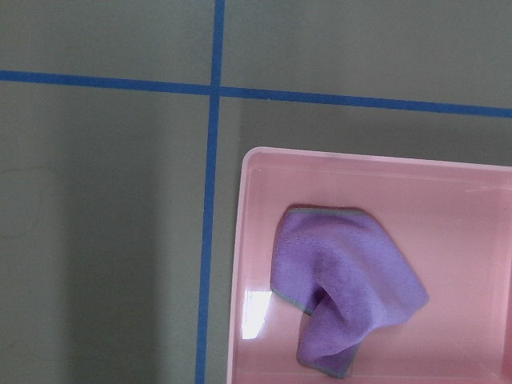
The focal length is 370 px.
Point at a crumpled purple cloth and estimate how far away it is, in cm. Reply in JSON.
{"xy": [343, 280], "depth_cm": 33.4}
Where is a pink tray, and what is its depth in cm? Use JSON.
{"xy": [256, 264], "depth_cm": 39.3}
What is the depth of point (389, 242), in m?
0.39
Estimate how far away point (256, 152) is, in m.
0.29
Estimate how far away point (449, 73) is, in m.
0.40
